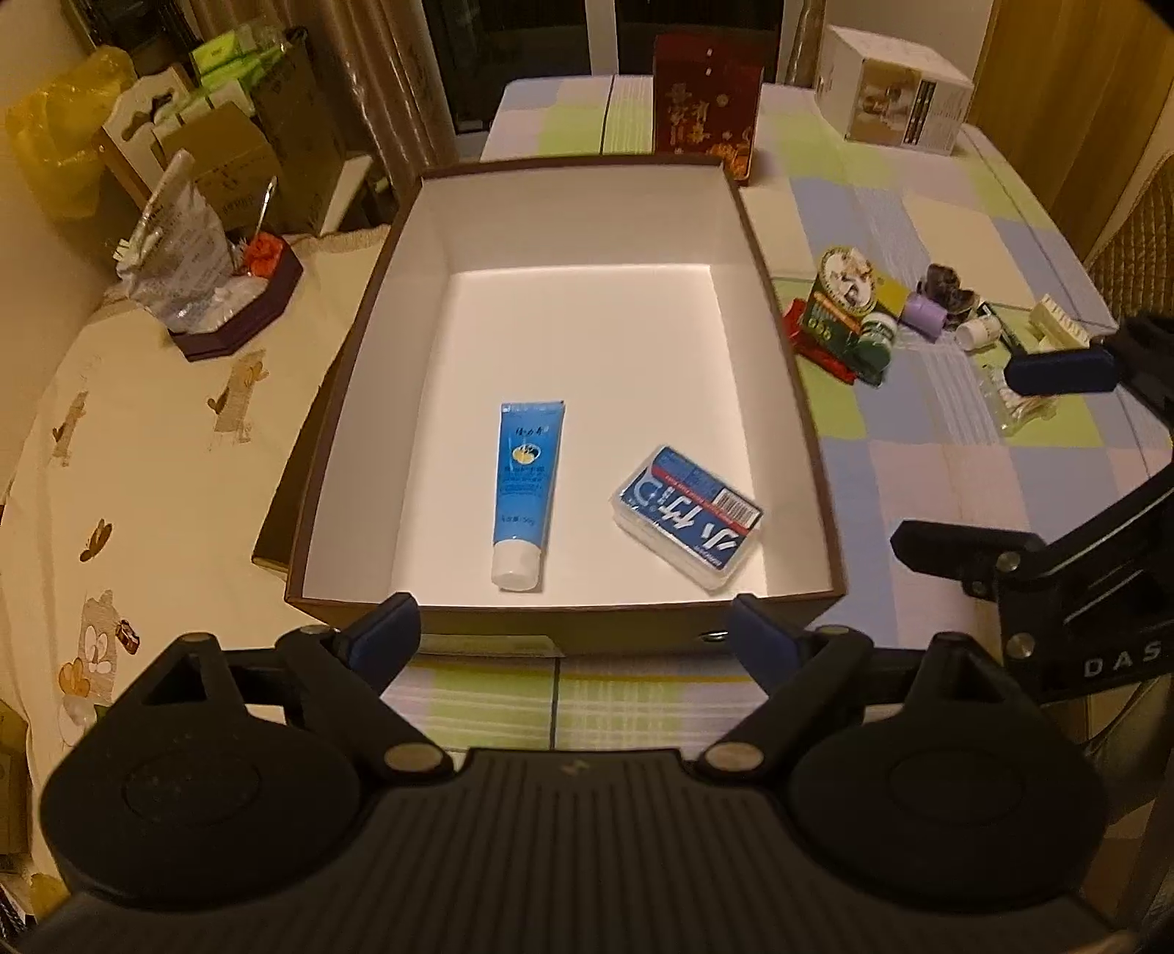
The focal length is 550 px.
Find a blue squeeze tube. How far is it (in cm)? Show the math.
Location: (527, 442)
Edge pixels: (497, 493), (550, 497)
Size in pixels = sqrt((550 - 497)^2 + (497 - 493)^2) = 53 px
Actual size: about 3.5 cm
Distance = focal length * actual size / size in pixels = 550 * 3.5 / 53 = 36.3 cm
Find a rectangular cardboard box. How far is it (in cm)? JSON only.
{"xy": [609, 286], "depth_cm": 45.9}
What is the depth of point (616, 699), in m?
0.302
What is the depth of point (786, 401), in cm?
27.3
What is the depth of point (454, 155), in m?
1.746
